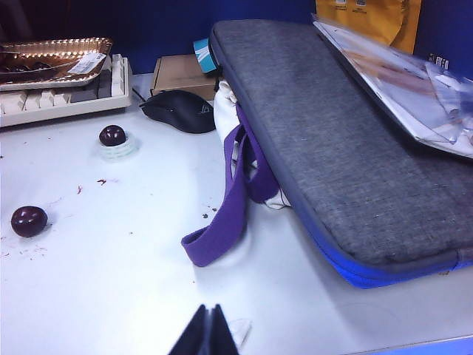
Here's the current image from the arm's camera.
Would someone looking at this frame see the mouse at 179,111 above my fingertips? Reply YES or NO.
YES.

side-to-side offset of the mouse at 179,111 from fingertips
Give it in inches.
Probably 3.3 in left.

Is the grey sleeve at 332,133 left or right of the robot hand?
Right, judging by the image.

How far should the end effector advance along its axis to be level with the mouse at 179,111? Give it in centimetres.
Estimated 37.8 cm.

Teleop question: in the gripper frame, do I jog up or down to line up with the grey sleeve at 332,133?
Go down.

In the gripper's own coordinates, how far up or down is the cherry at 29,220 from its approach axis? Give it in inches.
Go 4.4 in down.

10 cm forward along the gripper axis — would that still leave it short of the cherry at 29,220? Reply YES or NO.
YES

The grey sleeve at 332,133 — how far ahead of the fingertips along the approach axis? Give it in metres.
Roughly 0.213 m ahead of the tips.

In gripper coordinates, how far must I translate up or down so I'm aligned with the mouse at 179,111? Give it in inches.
Move 3.3 in down.

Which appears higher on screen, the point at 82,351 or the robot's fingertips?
In the picture, the robot's fingertips appear higher than the point at 82,351.

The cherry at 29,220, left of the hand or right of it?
Left.

